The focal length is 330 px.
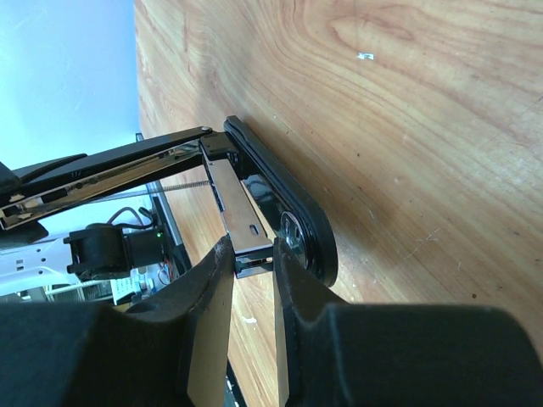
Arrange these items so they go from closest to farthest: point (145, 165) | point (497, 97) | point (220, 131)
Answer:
point (497, 97), point (145, 165), point (220, 131)

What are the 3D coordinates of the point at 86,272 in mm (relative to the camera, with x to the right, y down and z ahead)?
(-277, 108, 496)

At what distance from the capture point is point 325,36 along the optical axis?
0.154 meters

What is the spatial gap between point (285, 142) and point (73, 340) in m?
0.176

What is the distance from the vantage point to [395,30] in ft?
0.395

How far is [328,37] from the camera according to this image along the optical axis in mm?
153

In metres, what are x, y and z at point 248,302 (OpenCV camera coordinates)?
(-0.019, 0.091, 0.297)

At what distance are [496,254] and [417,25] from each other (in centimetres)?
8.0

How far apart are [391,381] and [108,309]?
0.032 metres

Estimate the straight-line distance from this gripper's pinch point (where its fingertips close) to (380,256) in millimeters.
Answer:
56

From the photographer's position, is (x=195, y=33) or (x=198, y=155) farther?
(x=195, y=33)

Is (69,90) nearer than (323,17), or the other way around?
(323,17)

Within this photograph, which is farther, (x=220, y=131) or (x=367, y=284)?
(x=220, y=131)

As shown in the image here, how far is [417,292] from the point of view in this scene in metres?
0.130

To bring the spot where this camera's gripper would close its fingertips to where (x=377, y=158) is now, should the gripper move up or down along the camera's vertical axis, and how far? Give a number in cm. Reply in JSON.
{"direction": "up", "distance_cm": 3.8}

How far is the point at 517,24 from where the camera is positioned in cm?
8.8

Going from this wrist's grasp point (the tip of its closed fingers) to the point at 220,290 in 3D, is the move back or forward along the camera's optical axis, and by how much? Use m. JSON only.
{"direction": "back", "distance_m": 0.039}

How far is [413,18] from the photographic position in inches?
4.47

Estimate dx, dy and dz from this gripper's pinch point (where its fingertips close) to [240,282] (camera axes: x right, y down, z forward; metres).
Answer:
(-0.020, 0.056, 0.157)

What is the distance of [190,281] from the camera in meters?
0.093

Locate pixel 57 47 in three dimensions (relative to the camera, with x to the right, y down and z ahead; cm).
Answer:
(-38.1, -27.8, 58.8)

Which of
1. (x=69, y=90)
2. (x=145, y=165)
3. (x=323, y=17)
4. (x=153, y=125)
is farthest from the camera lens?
(x=69, y=90)

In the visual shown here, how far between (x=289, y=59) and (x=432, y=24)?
89 millimetres

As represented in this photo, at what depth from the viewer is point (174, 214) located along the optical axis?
525mm

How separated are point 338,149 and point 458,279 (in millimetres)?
76

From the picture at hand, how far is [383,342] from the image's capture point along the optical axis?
0.031 meters

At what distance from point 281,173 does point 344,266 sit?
0.058 meters
